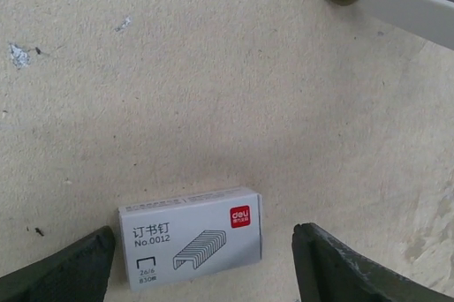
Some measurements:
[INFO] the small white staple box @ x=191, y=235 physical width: 3.2 cm.
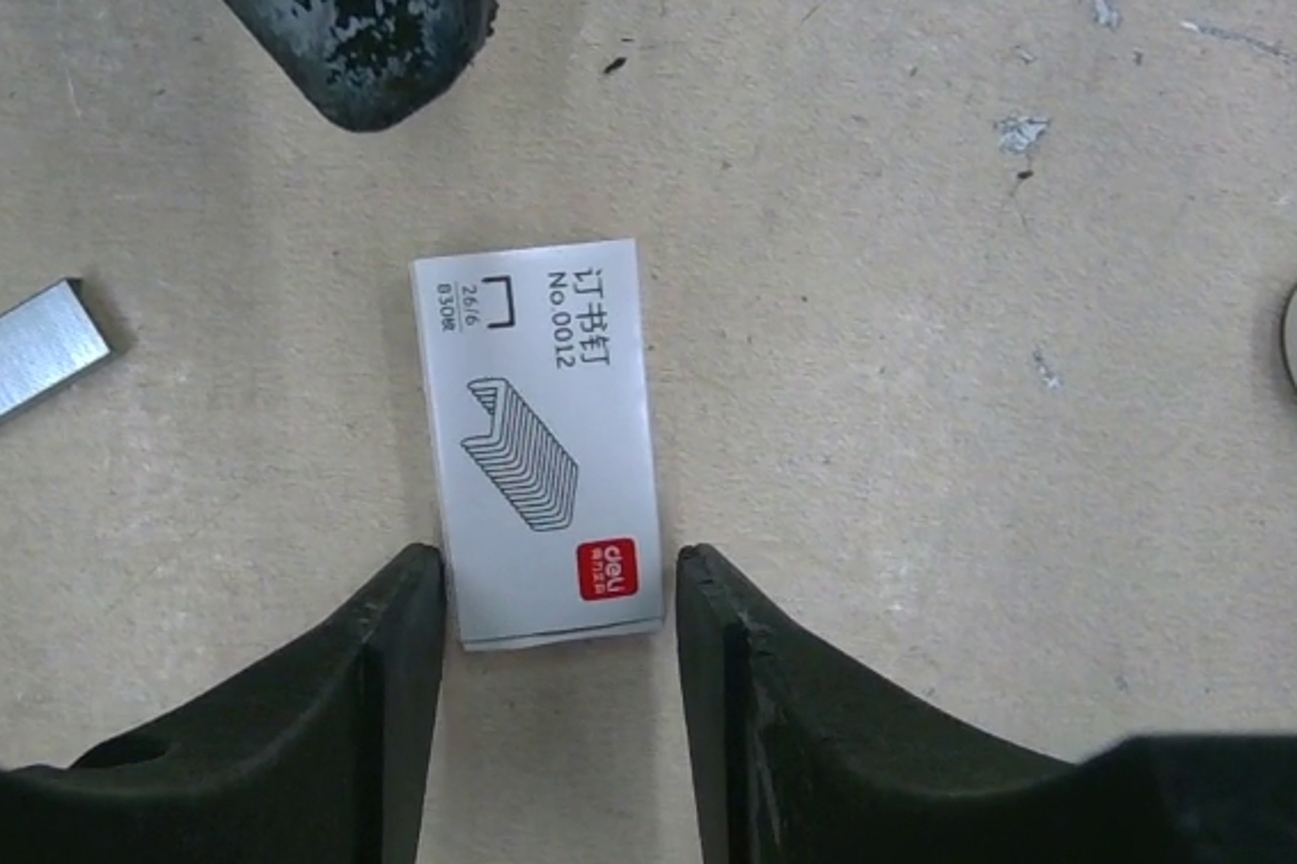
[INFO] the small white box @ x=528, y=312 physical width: 3.0 cm.
